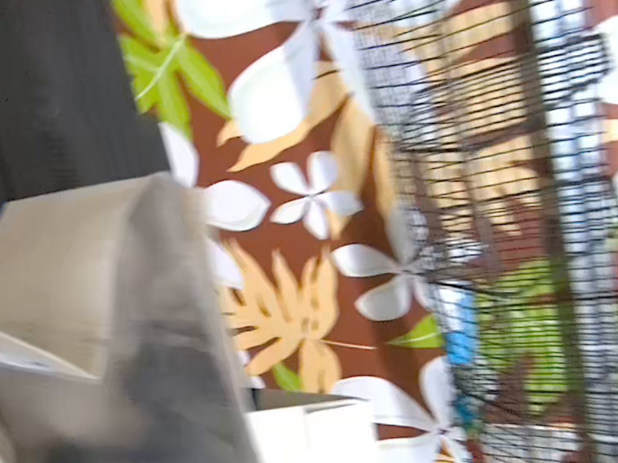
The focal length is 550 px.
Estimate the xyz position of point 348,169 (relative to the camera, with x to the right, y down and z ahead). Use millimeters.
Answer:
(32, -58, 608)

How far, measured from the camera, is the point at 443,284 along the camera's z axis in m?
0.48

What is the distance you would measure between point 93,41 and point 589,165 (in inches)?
16.30

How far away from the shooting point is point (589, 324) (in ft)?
1.97

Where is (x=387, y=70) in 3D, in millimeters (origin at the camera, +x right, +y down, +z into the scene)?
(60, -132, 540)

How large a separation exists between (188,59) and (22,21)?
227 millimetres

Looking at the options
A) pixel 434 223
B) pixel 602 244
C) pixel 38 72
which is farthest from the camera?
pixel 434 223

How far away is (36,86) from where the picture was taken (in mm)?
369

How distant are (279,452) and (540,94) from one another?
0.36 m

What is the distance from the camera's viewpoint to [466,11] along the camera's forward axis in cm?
50.8

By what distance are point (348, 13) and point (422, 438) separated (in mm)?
515

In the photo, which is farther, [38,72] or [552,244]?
[552,244]

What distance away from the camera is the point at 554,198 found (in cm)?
57.0

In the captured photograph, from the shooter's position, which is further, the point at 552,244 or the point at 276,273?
the point at 276,273

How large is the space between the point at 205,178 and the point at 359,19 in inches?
9.03

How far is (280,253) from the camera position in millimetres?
680

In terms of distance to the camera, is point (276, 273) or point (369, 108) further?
point (276, 273)

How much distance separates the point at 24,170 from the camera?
34.6cm

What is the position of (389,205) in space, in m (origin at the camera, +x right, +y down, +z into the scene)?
(0.072, -0.023, 0.619)

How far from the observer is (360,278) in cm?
67.4

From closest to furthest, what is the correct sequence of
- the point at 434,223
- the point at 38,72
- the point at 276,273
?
the point at 38,72 < the point at 434,223 < the point at 276,273

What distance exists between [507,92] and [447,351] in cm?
20.9

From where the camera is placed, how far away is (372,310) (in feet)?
2.27
